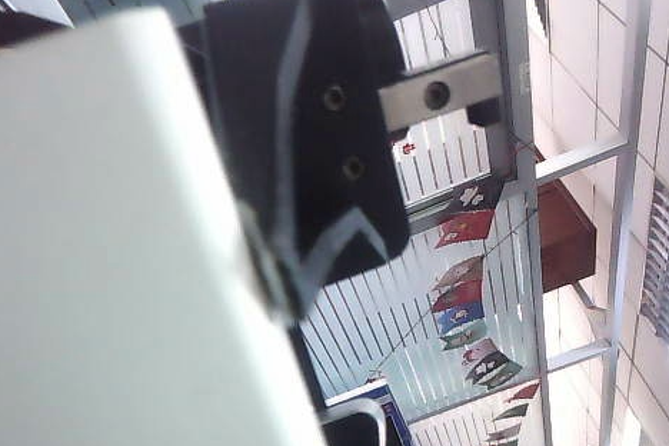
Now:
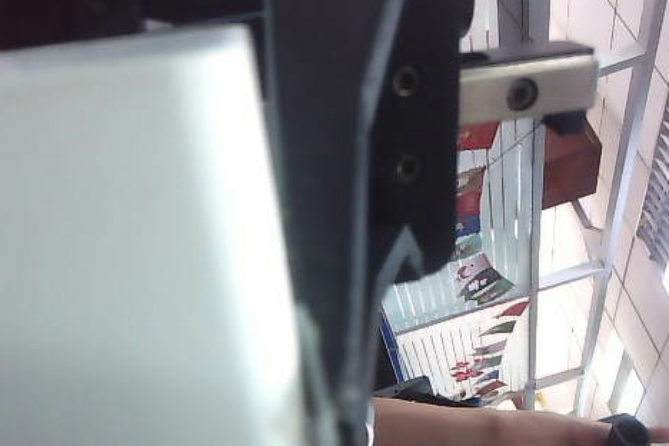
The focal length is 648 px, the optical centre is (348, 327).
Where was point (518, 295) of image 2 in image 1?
[527, 377]
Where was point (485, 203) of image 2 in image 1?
[486, 289]
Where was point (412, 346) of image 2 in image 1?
[425, 434]
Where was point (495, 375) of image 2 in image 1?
out of view
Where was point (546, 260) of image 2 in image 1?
[553, 342]
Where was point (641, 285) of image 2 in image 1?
[650, 362]
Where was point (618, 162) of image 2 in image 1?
[613, 243]
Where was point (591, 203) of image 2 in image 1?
[591, 284]
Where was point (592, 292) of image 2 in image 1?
[603, 371]
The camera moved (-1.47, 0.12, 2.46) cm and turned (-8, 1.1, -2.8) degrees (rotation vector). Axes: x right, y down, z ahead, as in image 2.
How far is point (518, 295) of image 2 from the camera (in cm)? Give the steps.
In image 1: (527, 377)
Lens distortion: small
Corrected for the turn = (527, 377) rotated by (8, -1.1, 2.8) degrees = (513, 295)
Shift in x = 513 - 518 = -5 px, too small to triangulate
Depth ≈ 292.6 cm
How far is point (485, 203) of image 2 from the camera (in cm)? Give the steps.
In image 1: (486, 289)
Lens distortion: small
Corrected for the turn = (486, 289) rotated by (8, -1.1, 2.8) degrees = (479, 204)
Shift in x = 479 - 485 = -6 px, too small to triangulate
Depth ≈ 242.3 cm
